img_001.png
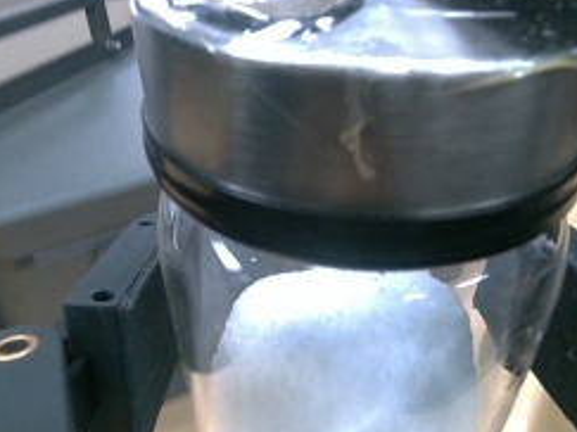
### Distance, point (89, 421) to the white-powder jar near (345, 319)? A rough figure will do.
~0.04 m

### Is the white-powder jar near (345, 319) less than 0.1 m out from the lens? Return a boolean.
true

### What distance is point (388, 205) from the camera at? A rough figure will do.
~0.05 m

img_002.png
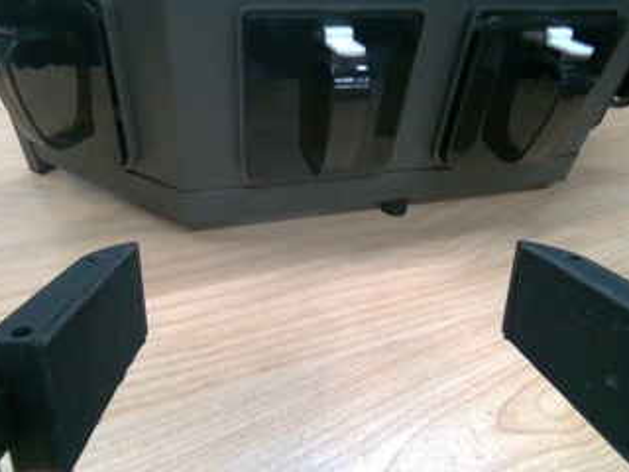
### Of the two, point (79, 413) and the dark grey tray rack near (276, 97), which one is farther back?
the dark grey tray rack near (276, 97)

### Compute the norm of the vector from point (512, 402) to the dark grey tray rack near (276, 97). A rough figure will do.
~0.15 m

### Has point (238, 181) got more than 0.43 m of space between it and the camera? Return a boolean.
false

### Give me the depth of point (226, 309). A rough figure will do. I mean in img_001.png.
~0.07 m

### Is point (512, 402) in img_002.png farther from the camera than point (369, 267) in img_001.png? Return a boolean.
true

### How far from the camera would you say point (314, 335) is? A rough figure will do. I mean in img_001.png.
~0.06 m

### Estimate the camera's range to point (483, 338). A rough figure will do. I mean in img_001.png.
~0.06 m

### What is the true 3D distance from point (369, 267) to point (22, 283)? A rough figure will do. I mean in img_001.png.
~0.18 m

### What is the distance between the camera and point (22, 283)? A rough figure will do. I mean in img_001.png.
~0.20 m

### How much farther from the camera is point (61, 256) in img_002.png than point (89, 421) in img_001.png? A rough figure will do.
0.12 m

